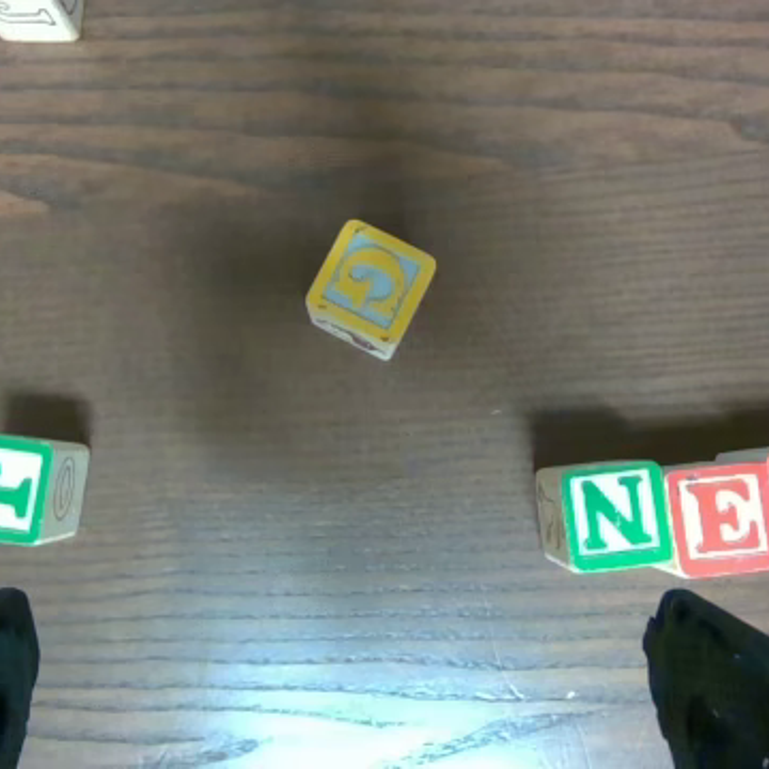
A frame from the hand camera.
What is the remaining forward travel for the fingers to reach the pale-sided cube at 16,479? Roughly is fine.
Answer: 10cm.
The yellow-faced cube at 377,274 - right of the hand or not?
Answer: Yes.
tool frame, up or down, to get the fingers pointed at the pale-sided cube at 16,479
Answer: Down.
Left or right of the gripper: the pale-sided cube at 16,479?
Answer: Left.
